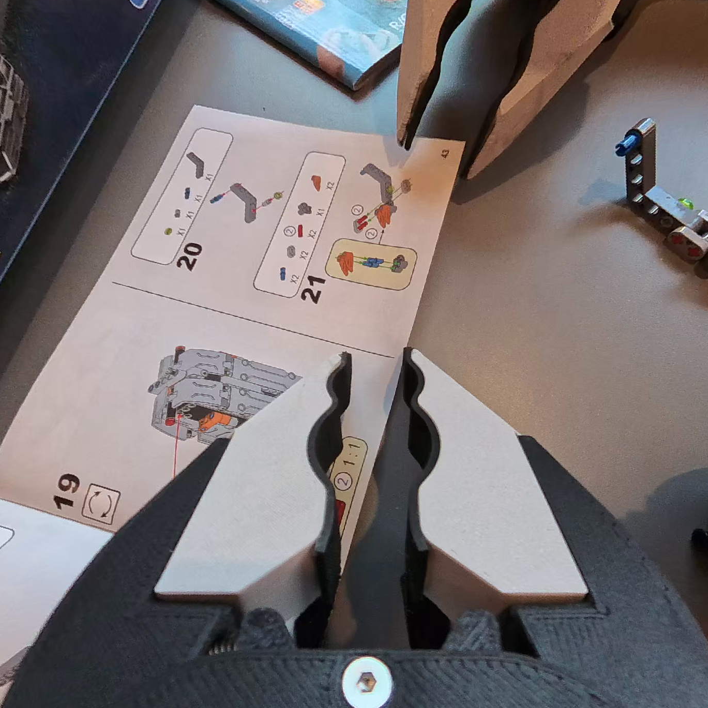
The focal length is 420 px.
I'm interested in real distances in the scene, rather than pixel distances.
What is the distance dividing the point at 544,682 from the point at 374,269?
147 millimetres

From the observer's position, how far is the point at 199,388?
15.2cm

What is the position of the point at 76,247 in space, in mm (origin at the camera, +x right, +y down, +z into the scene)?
(-113, -42, 186)

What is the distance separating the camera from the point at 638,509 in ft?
0.431

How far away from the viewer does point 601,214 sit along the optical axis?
178mm

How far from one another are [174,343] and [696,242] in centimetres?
20.6

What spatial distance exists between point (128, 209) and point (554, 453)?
0.653 feet

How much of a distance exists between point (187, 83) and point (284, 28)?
54 mm

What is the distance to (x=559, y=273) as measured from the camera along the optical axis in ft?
0.552

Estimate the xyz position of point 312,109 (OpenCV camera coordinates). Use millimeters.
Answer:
(-18, -113, 210)

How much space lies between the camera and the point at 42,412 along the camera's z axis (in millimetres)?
149

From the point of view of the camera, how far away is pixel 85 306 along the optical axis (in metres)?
0.171

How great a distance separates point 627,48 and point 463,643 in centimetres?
27.7

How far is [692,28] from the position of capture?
21.7 centimetres

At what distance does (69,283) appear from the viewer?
18.0cm

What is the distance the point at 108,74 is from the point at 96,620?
8.07 inches

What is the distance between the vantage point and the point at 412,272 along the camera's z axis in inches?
6.72

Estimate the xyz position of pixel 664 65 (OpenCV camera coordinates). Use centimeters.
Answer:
(15.3, -13.9, 20.8)
